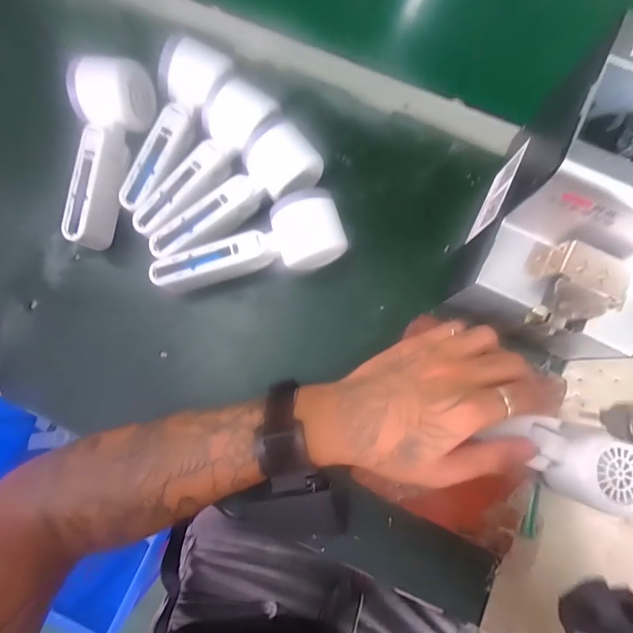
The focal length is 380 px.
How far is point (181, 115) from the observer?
1.105 ft

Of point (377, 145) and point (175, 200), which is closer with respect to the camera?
point (175, 200)

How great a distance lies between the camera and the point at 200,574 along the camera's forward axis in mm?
431

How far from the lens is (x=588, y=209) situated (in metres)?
0.233

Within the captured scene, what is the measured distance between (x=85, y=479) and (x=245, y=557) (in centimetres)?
25.0

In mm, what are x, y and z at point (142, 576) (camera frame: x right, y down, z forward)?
(-291, 434, 630)

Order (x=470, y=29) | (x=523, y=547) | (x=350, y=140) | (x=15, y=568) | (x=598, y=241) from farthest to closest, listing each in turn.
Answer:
(x=470, y=29) > (x=350, y=140) > (x=523, y=547) > (x=598, y=241) > (x=15, y=568)

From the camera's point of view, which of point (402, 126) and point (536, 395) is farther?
point (402, 126)

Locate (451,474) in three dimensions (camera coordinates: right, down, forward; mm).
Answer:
(89, 104, 248)

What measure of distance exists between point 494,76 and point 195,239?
0.533 m

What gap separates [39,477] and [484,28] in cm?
74.0

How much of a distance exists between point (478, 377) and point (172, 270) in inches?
9.87

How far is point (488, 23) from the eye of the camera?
0.541m

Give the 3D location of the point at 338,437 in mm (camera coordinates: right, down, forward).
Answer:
(15, 82, 256)

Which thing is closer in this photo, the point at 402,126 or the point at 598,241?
the point at 598,241

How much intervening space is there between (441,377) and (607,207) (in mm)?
142

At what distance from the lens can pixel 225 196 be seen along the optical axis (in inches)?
12.66

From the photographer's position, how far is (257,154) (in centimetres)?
32.7

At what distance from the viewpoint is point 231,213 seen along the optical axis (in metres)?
0.324

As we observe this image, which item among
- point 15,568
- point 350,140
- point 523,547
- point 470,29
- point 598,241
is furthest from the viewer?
point 470,29

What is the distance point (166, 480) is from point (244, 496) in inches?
2.21

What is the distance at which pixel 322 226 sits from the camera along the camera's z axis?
1.072ft

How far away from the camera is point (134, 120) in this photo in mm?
334
